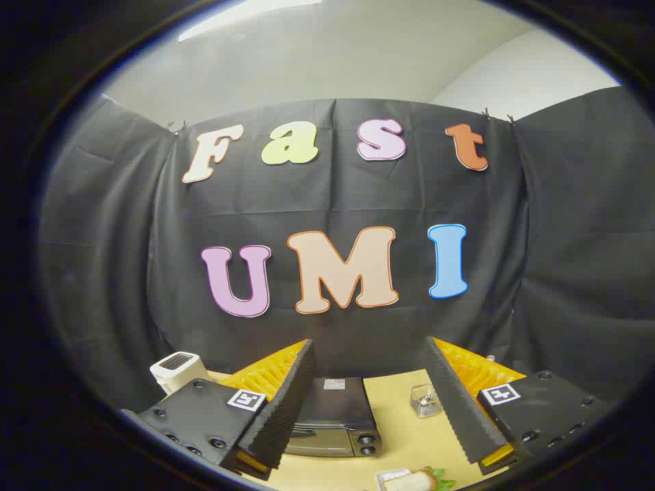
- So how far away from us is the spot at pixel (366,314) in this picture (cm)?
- 73.3 cm
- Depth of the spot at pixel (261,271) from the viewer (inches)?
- 30.2 in
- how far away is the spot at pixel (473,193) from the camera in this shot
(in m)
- 0.745 m
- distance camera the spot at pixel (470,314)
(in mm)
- 702 mm
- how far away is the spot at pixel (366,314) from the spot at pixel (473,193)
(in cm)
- 69.8 cm
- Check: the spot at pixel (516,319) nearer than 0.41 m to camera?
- no
